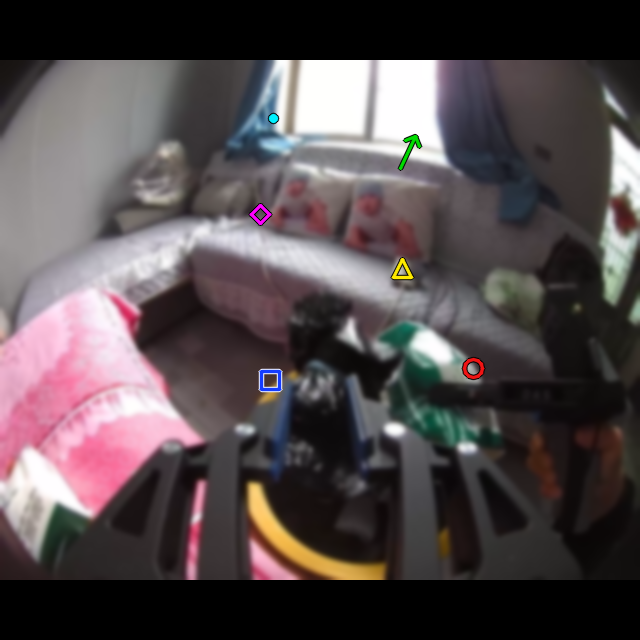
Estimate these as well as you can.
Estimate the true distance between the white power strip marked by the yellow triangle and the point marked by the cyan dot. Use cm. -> 160.9 centimetres
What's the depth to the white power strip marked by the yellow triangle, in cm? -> 78.2 centimetres
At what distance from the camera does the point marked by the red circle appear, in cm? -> 18.9 centimetres
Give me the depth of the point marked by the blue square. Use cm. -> 92.9 centimetres
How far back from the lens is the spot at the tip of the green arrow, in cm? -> 124.0 centimetres
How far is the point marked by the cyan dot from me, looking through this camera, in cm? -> 137.5 centimetres
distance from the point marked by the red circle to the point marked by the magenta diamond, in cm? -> 141.7 centimetres
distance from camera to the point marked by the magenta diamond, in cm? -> 133.6 centimetres
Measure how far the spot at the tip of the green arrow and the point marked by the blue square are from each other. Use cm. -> 174.1 centimetres
